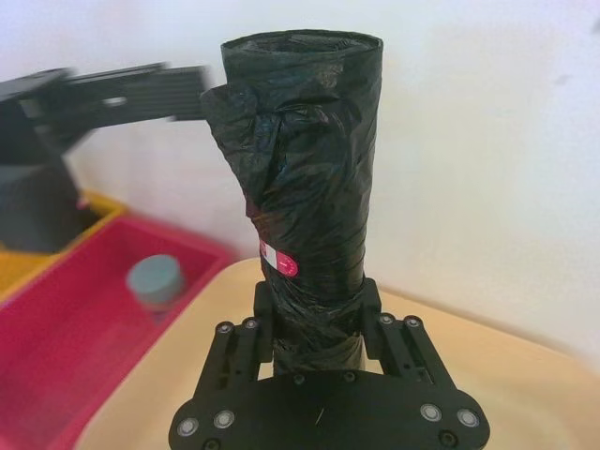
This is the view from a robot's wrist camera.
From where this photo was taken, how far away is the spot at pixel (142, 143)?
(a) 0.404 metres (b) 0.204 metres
(a)
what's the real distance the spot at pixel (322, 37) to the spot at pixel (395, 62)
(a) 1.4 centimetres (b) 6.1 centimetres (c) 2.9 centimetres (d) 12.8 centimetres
(d)
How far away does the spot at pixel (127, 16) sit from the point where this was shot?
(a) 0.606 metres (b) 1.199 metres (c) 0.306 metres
(c)
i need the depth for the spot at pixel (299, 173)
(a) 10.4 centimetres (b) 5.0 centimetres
(a)
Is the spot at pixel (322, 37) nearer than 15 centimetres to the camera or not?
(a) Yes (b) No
(a)
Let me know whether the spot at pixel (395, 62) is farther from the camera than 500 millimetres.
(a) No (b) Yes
(a)
